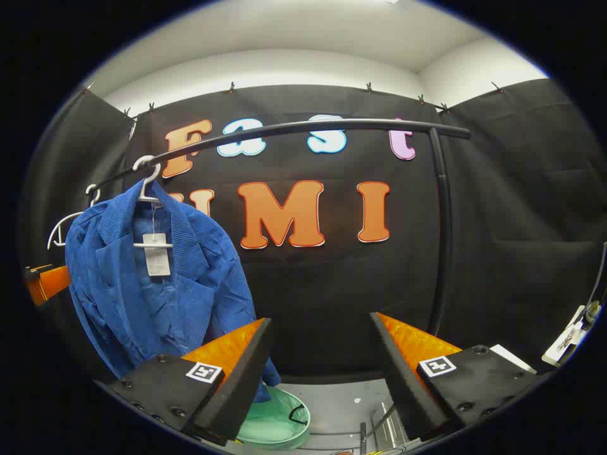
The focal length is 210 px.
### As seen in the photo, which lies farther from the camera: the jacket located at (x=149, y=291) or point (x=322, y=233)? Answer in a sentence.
It's point (x=322, y=233).

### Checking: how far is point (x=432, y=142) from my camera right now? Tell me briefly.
About 19.7 centimetres from the camera.

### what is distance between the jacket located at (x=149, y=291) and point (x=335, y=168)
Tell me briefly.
roughly 85.9 centimetres

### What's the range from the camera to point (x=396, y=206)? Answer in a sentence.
It's 87.8 centimetres away.

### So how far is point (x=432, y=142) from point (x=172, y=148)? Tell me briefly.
Roughly 112.5 centimetres in a straight line.

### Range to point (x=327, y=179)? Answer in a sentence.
It's about 87.1 centimetres away.

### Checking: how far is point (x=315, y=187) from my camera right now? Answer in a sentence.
The camera is 87.0 centimetres from point (x=315, y=187).

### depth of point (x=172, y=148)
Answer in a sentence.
The depth is 83.0 centimetres.

